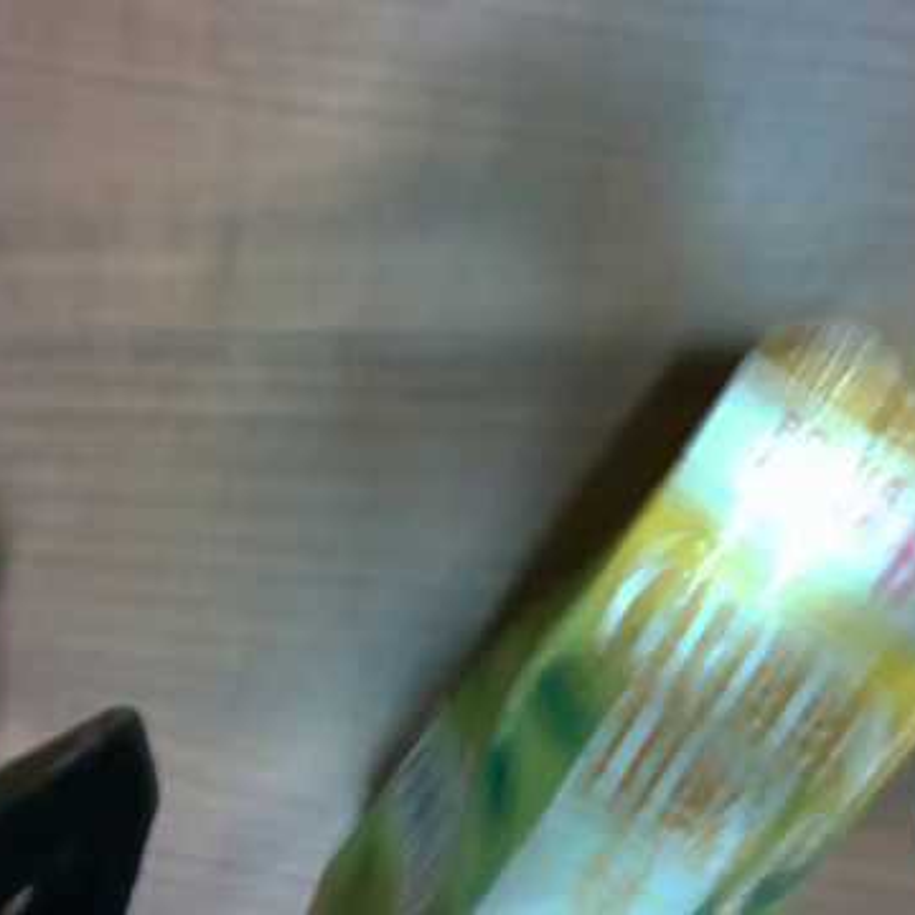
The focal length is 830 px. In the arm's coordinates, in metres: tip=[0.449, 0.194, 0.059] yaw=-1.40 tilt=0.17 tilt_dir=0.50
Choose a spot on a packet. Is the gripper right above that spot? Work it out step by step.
Packet: at (786, 545)
Where the gripper would land: (552, 550)
Offset right in the picture ≈ 0.033 m
Offset up in the picture ≈ 0.019 m
Picture right, in the arm's axes = (cos(yaw), sin(yaw)) = (cos(-1.40), sin(-1.40)) = (0.170, -0.985)
Picture up, in the arm's axes = (-sin(yaw), cos(yaw)) = (0.985, 0.170)
Move = offset right × picture right + offset up × picture up = 0.033 × (0.170, -0.985) + 0.019 × (0.985, 0.170) = (0.024, -0.029) m
New position = tip + move = (0.449, 0.194) + (0.024, -0.029) = (0.473, 0.165) m
Distance to move = √(0.024² + (-0.029)²) = 0.038 m
Lined up (within 0.02 m)? 0.038 ≥ 0.02, so no
